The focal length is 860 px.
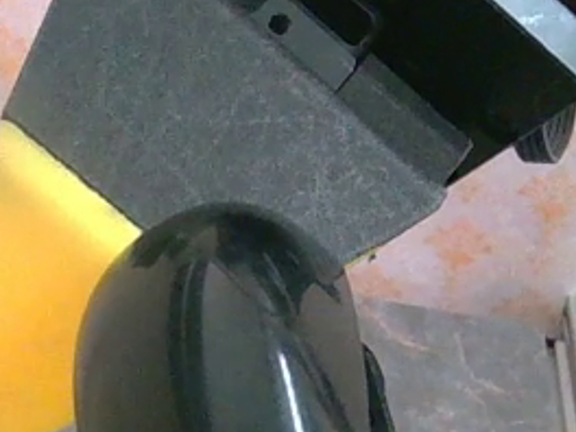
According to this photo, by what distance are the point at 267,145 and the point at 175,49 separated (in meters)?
0.016

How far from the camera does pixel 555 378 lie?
0.691 metres

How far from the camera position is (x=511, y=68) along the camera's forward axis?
0.114 m

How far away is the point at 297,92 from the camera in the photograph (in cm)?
10.7

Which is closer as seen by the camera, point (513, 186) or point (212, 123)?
point (212, 123)

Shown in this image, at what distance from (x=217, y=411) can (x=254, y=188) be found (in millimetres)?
49

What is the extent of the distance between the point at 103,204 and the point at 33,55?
0.019 metres

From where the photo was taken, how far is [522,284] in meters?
0.776

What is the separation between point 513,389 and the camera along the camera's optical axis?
2.161 feet

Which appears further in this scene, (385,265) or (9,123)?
(385,265)

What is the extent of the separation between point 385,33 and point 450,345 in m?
0.603

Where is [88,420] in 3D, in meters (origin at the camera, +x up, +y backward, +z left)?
(-0.015, -0.061, 0.014)

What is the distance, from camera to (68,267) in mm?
95

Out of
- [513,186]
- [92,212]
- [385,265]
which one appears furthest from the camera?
[385,265]

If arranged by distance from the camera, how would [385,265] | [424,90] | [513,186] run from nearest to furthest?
[424,90] → [513,186] → [385,265]

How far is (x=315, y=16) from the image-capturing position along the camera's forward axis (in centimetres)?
12.2

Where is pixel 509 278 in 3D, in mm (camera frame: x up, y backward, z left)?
(-56, -776, -199)

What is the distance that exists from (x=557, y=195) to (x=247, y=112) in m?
0.668

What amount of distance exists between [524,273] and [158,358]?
74.8cm

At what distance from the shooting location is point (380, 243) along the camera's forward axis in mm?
105

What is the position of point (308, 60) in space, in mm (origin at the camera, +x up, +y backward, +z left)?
(20, -112, -3)

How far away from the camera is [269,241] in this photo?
6.8 cm
